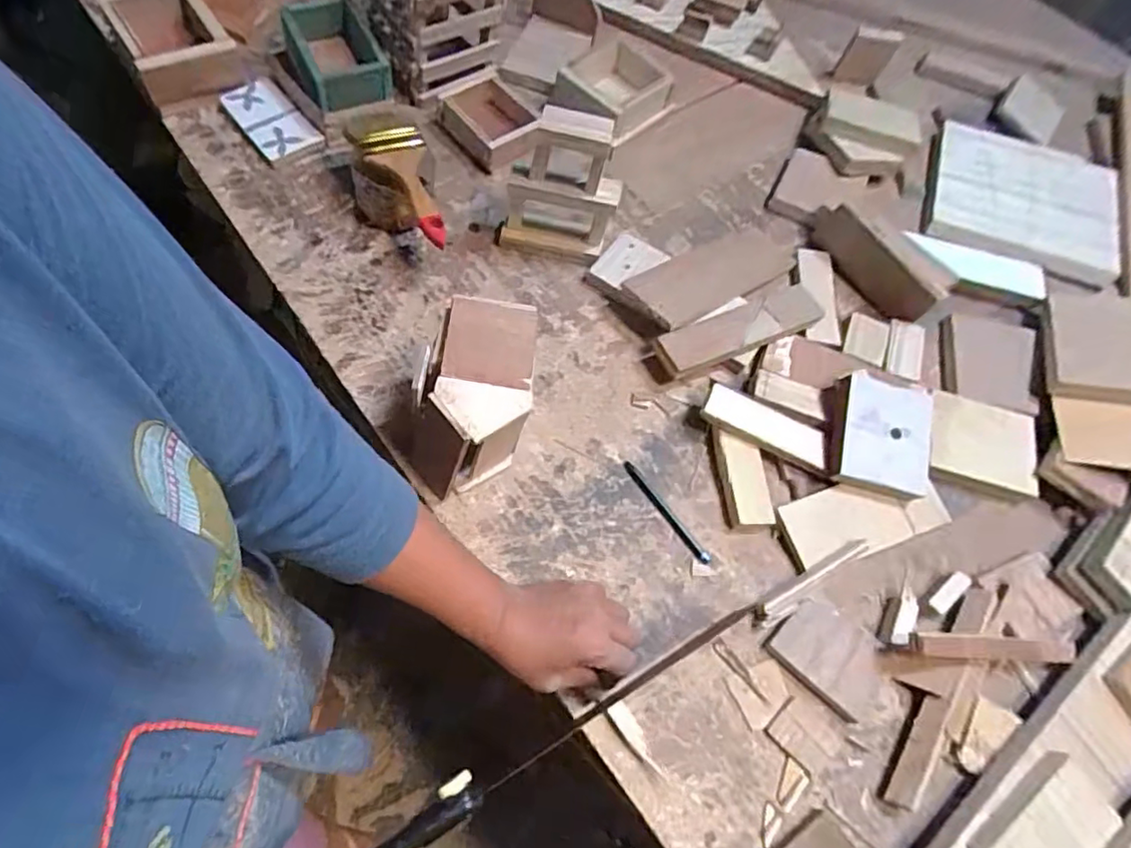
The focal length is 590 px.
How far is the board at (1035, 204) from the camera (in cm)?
70.0
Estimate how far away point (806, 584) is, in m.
0.502
